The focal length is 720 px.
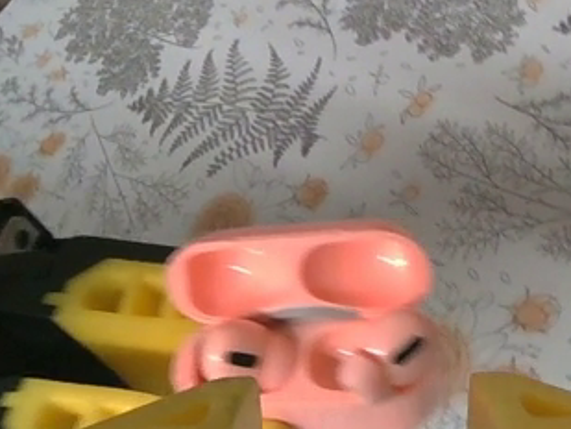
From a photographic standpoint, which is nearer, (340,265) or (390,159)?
(340,265)

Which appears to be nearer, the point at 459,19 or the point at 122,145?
the point at 459,19

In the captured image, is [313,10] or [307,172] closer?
[307,172]

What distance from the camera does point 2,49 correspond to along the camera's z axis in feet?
2.025

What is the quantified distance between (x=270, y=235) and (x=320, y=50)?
1.005 ft

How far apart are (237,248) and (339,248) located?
0.075 feet

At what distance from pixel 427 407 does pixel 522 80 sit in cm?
25.9

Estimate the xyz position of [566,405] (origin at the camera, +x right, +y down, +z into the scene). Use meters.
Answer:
(0.031, 0.021, 0.079)

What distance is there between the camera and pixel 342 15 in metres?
0.455

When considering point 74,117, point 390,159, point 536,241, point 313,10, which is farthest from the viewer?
point 74,117

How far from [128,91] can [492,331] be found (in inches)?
12.34

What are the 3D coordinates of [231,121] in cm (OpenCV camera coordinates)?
(-3.3, -5.9, 45.7)

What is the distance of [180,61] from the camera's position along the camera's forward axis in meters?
0.506

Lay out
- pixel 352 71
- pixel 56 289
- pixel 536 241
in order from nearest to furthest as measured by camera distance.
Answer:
pixel 56 289, pixel 536 241, pixel 352 71

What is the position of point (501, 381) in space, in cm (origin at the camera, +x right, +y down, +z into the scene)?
(2.6, 2.0, 8.7)

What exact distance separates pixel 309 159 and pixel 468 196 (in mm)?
99

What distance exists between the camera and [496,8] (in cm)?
40.1

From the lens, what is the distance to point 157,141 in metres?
0.480

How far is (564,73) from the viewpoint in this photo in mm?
362

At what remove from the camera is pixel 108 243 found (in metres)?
0.199

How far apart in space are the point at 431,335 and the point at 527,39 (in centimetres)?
27.4

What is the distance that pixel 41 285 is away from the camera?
0.192 meters

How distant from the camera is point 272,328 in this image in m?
0.170
